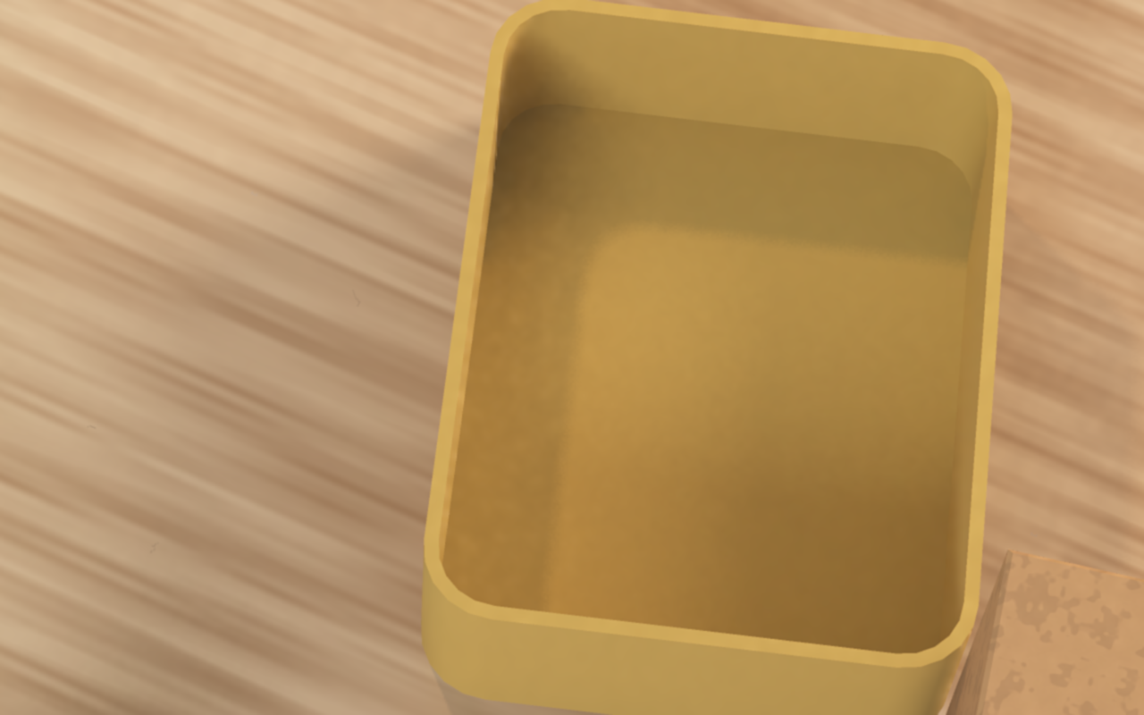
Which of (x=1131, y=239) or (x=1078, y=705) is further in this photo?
(x=1131, y=239)

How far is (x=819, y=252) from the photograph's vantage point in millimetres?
702

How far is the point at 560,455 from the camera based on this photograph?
2.238 feet

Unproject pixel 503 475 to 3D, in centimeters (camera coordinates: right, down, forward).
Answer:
(-1.2, 2.0, 68.0)

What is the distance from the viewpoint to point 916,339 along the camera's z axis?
695 mm

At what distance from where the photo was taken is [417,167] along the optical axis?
709mm

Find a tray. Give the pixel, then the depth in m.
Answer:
(719, 368), 0.691 m

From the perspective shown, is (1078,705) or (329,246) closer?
(1078,705)

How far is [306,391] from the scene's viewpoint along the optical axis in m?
0.69

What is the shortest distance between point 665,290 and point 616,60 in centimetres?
4.1

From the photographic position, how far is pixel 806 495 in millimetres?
681

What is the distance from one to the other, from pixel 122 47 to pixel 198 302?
54 millimetres

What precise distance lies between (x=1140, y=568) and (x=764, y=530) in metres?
0.07

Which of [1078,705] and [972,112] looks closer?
[1078,705]

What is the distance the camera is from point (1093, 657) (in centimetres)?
59.2

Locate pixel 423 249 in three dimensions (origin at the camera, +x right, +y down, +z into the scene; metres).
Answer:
(-0.026, -0.019, 0.702)

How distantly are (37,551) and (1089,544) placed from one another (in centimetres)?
18.1

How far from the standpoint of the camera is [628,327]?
0.69 meters
